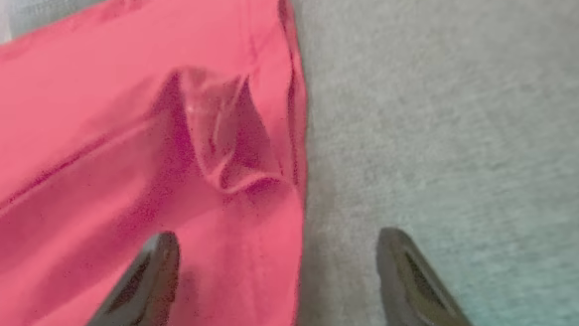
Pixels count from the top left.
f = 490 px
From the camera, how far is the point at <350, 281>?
4.2 inches

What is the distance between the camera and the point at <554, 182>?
4.3 inches

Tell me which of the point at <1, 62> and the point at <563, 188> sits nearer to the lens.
the point at <563, 188>

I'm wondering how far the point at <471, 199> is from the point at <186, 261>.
2.6 inches

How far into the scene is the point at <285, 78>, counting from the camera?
5.9 inches

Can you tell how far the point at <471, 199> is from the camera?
4.4 inches

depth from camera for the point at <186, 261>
4.4 inches

